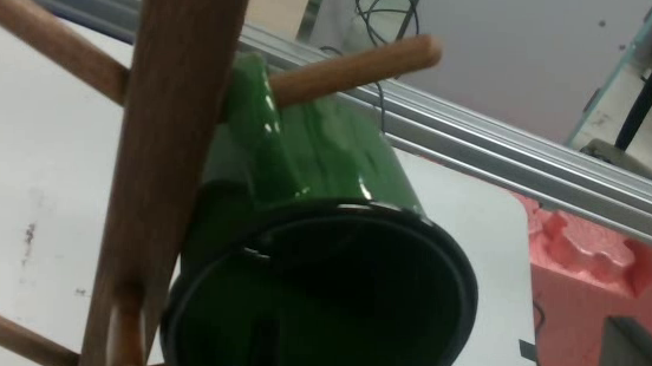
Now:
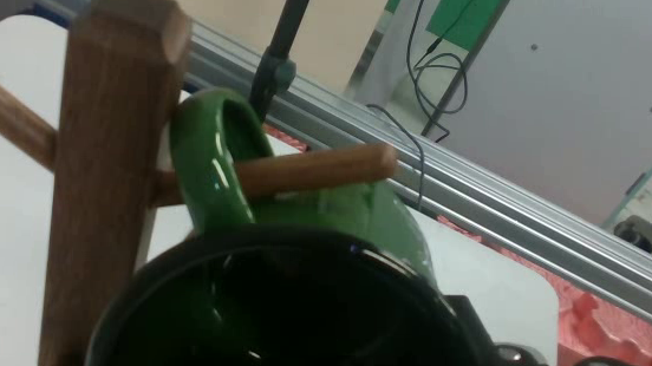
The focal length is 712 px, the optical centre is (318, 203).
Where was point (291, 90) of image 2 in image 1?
[242, 41]
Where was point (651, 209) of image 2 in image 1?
[611, 131]
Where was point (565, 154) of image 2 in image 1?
[520, 78]
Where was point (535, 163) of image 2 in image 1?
[493, 91]
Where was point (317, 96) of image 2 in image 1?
[269, 44]
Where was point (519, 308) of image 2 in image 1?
[490, 224]
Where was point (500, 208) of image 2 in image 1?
[467, 137]
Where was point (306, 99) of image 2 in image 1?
[259, 48]
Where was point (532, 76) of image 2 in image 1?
[480, 3]
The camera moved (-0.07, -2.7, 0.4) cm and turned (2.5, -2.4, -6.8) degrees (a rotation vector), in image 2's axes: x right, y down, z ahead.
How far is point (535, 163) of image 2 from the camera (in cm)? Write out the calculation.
Match in image 1: (493, 91)
Lens distortion: small
Corrected for the turn = (493, 91) rotated by (-2.5, 2.4, 6.8) degrees = (534, 145)
Parallax in y = 145 - 163 = -18 px
Pixels from centre = 145 - 203 = -58 px
Depth = (focal length * move down - pixels from centre * move ahead) / parallax = (712 * (-2.7) - (-58) * 0.4) / (-18) = (-1922.4 - (-23.2)) / (-18) = -1899.2 / (-18) = 105.5 cm
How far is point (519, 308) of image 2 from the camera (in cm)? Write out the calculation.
Match in image 1: (490, 224)
Lens distortion: small
Corrected for the turn = (490, 224) rotated by (-2.5, 2.4, 6.8) degrees = (517, 278)
Parallax in y = 278 - 308 = -30 px
Pixels from centre = 278 - 203 = 75 px
Depth = (focal length * move down - pixels from centre * move ahead) / parallax = (712 * (-2.7) - 75 * 0.4) / (-30) = (-1922.4 - 30) / (-30) = -1952.4 / (-30) = 65.1 cm
